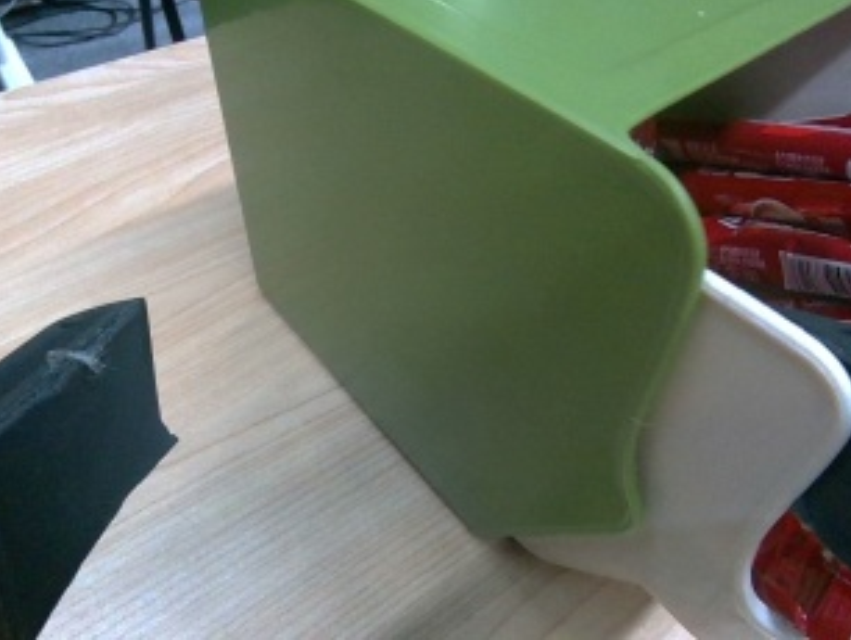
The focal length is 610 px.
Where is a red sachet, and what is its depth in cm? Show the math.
Location: (763, 254)
Edge pixels: (834, 297), (845, 242)
Apparent size = sqrt((845 - 834)^2 + (297 - 242)^2) = 56 px
True size ≈ 1.3 cm
Distance = focal length * true size / apparent size = 610 * 1.3 / 56 = 14.2 cm
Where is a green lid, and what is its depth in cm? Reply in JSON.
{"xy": [476, 243], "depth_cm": 10.5}
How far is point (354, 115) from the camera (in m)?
0.119
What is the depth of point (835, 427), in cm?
6.7
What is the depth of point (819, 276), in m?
0.142
